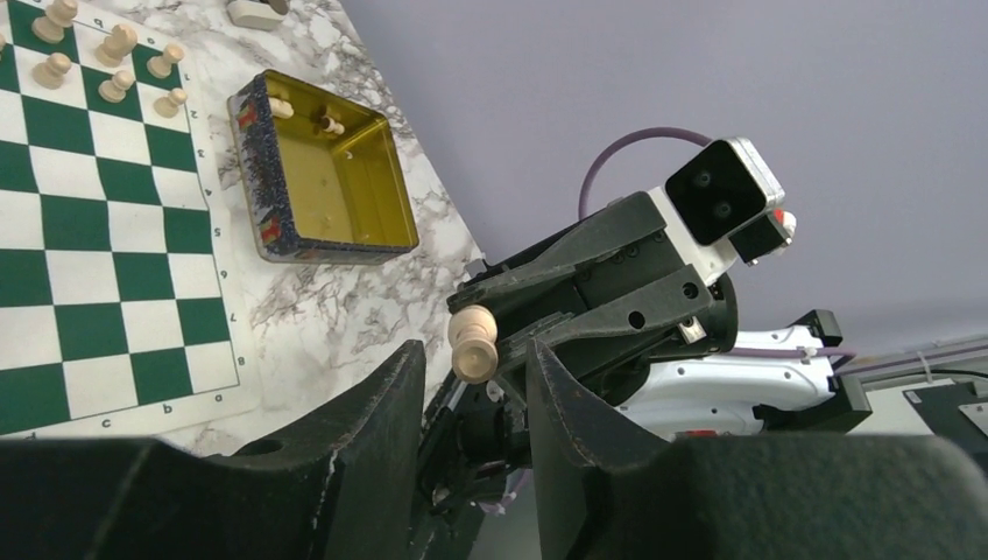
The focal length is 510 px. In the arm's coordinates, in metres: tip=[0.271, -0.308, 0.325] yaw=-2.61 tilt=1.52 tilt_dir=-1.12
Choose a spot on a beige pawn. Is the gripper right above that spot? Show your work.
Beige pawn: at (471, 323)
Spot straight below the gripper: (474, 350)
Gap right in the image ~ 0.005 m
Gap up in the image ~ 0.013 m
Image right, in the arm's axes = (cos(yaw), sin(yaw)) = (cos(-2.61), sin(-2.61)) = (-0.862, -0.507)
Image up, in the arm's axes = (-sin(yaw), cos(yaw)) = (0.507, -0.862)
Move = gap right * image right + gap up * image up = 0.005 * (-0.862, -0.507) + 0.013 * (0.507, -0.862) = (0.002, -0.014) m
Goal = tip + move = (0.271, -0.308) + (0.002, -0.014) = (0.273, -0.322) m
Length of the move = sqrt(0.002**2 + (-0.014)**2) = 0.014 m
Lined up (within 0.02 m)? 0.014 < 0.02, so yes
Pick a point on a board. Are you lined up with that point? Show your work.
Board: at (128, 361)
Spot straight below the gripper: (474, 350)
Gap right in the image ~ 0.005 m (measured in the arm's xy plane; from this camera angle, the point appears left of the landing spot)
Gap up in the image ~ 0.086 m (measured in the arm's xy plane; from this camera angle, the point appears below the landing spot)
Image right, in the arm's axes = (cos(yaw), sin(yaw)) = (cos(-2.61), sin(-2.61)) = (-0.862, -0.507)
Image up, in the arm's axes = (-sin(yaw), cos(yaw)) = (0.507, -0.862)
Move = gap right * image right + gap up * image up = 0.005 * (-0.862, -0.507) + 0.086 * (0.507, -0.862) = (0.039, -0.077) m
Goal = tip + move = (0.271, -0.308) + (0.039, -0.077) = (0.310, -0.385) m
Length of the move = sqrt(0.039**2 + (-0.077)**2) = 0.086 m
Lined up (within 0.02 m)? 0.086 >= 0.02, so no
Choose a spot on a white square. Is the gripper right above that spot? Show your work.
White square: at (135, 218)
Spot straight below the gripper: (474, 350)
Gap right in the image ~ -0.031 m
Gap up in the image ~ 0.186 m
Image right, in the arm's axes = (cos(yaw), sin(yaw)) = (cos(-2.61), sin(-2.61)) = (-0.862, -0.507)
Image up, in the arm's axes = (-sin(yaw), cos(yaw)) = (0.507, -0.862)
Move = gap right * image right + gap up * image up = -0.031 * (-0.862, -0.507) + 0.186 * (0.507, -0.862) = (0.121, -0.145) m
Goal = tip + move = (0.271, -0.308) + (0.121, -0.145) = (0.392, -0.453) m
Length of the move = sqrt(0.121**2 + (-0.145)**2) = 0.189 m
Lined up (within 0.02 m)? 0.189 >= 0.02, so no
